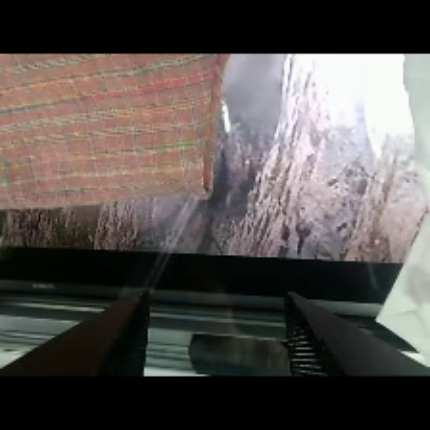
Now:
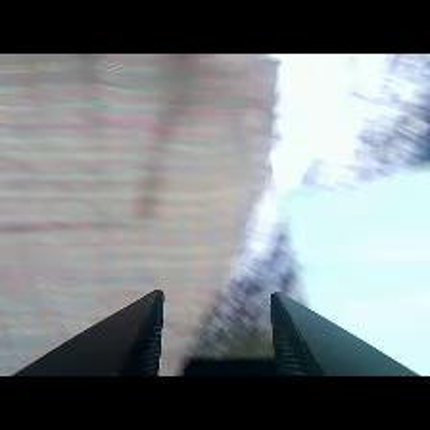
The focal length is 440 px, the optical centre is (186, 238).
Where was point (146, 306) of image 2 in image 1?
on the gripper
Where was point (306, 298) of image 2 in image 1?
[401, 156]
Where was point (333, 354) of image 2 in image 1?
on the gripper
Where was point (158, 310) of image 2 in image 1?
on the gripper
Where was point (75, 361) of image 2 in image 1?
on the gripper
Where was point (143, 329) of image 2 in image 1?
on the gripper
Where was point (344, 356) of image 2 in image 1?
on the gripper
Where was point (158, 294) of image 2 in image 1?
on the gripper
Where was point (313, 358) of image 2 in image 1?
on the gripper
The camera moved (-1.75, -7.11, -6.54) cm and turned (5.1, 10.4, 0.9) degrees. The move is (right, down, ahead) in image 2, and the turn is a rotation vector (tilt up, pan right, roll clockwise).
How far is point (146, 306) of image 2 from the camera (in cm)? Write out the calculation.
Match in image 1: it moves with the camera, so can't triangulate
Depth ≈ 14.8 cm
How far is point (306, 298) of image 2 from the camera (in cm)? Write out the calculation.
Match in image 1: (401, 156)
Lens distortion: small
With the camera's turn undone = (401, 156) rotated by (-5.1, -10.4, -0.9) degrees = (306, 198)
Parallax in y = 198 - 298 = -100 px
Pixels from centre = 198 - 238 = -40 px
Depth = (focal length × move down - pixels from centre × move ahead) / parallax = (440 × (-7.11) - (-40) × (-6.54)) / (-100) = (-3128.4 - 261.6) / (-100) = -3390 / (-100) = 33.9 cm
